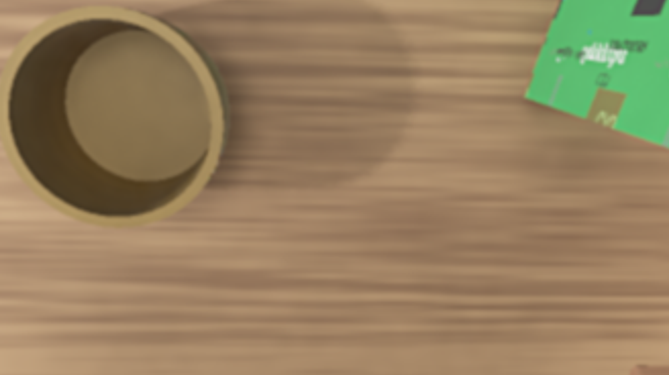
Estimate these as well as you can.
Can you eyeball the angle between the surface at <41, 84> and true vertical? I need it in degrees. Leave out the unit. 6
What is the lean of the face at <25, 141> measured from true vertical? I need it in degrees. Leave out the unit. 2
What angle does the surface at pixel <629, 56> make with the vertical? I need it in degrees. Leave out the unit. 0
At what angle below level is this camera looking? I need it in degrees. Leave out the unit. 77
